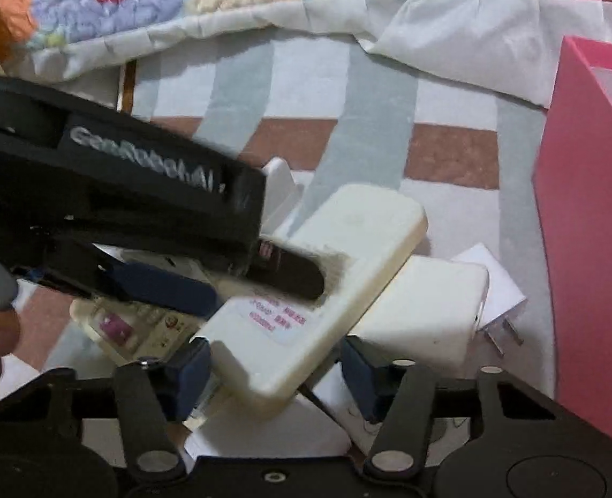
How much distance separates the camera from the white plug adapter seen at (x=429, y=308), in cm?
16.2 cm
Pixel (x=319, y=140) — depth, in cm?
31.4 cm
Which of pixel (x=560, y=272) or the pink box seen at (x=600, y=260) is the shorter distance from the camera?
the pink box seen at (x=600, y=260)
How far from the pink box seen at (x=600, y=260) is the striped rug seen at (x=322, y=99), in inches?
10.6 in
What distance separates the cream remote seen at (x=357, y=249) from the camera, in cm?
17.7 cm
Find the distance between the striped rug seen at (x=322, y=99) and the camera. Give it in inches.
13.3 in
